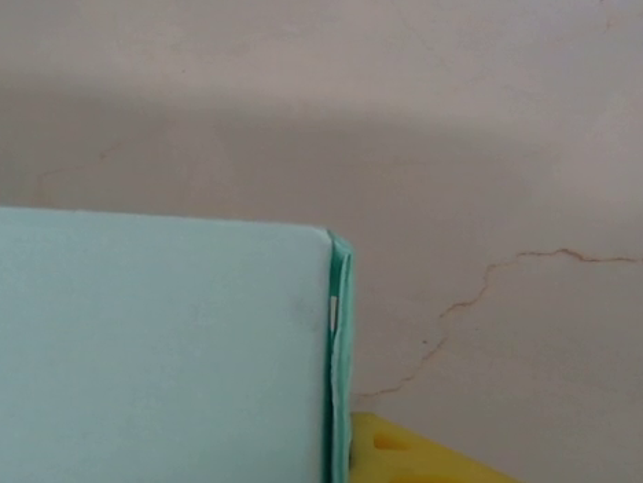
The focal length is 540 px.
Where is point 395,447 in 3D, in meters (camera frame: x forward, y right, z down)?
(0.079, 0.011, 0.030)

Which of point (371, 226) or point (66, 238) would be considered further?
point (371, 226)

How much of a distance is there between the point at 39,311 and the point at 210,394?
2.3 cm

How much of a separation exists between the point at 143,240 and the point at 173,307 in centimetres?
1.0

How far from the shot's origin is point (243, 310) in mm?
62

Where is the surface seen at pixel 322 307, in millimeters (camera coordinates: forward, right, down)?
(62, 0, 8)

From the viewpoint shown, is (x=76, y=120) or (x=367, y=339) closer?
(x=367, y=339)

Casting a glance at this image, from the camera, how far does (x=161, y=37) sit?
0.659 feet

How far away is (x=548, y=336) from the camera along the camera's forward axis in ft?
0.532

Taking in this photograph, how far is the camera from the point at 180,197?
0.179 meters

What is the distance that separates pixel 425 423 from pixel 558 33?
0.148m

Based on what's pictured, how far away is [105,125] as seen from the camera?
0.188 metres

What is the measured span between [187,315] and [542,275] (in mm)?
136

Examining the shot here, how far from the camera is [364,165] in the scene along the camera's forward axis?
18.2cm

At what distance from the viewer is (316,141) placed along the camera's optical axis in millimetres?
185

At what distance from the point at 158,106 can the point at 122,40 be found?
0.109 feet

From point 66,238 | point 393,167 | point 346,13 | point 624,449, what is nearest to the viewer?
point 66,238

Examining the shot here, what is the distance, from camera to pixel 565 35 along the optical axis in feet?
0.655

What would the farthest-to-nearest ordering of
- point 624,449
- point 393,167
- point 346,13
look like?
point 346,13
point 393,167
point 624,449

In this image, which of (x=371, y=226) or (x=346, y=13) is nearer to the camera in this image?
(x=371, y=226)

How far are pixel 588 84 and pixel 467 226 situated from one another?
7.2 centimetres

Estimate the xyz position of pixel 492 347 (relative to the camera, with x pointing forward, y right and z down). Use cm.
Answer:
(16.1, 5.1, 3.2)

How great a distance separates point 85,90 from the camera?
0.634 feet
